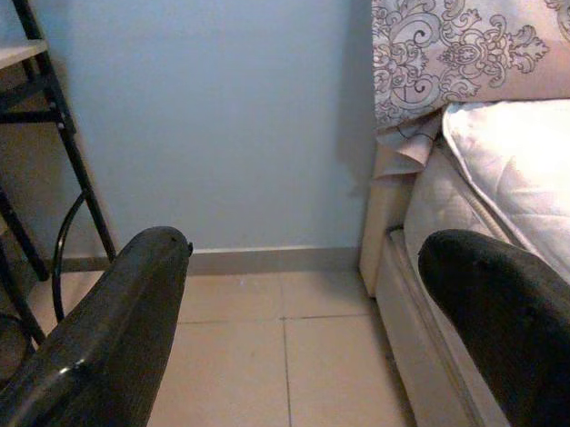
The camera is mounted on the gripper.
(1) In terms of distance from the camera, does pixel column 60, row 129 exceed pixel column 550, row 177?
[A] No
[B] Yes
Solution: [B]
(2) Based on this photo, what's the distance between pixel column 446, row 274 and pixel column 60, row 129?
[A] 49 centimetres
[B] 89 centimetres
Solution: [B]
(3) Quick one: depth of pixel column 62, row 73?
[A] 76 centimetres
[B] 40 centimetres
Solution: [A]
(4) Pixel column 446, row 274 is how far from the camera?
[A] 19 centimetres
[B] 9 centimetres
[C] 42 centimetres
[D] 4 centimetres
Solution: [B]
